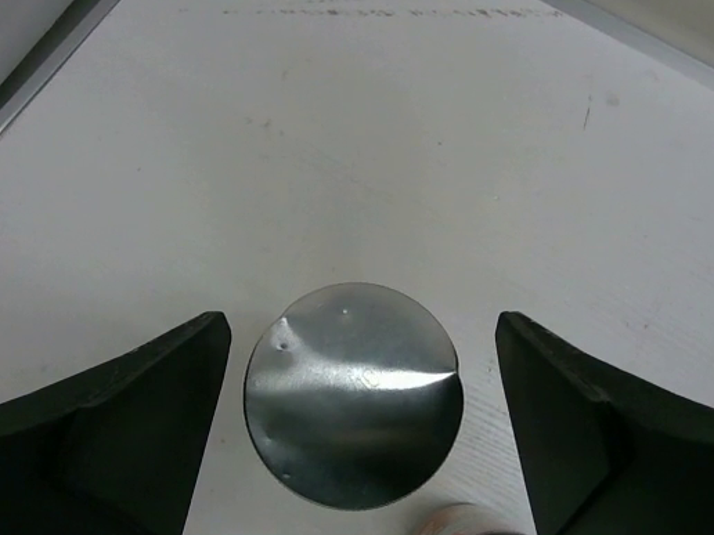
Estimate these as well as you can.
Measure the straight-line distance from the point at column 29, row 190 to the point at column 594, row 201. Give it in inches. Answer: approx. 12.8in
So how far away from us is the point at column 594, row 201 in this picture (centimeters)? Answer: approx. 31.9cm
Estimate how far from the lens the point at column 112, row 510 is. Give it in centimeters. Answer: approx. 8.8cm
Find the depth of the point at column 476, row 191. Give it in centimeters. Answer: approx. 31.7cm
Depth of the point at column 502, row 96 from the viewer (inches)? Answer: approx. 13.2in
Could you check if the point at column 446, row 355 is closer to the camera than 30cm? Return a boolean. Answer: true
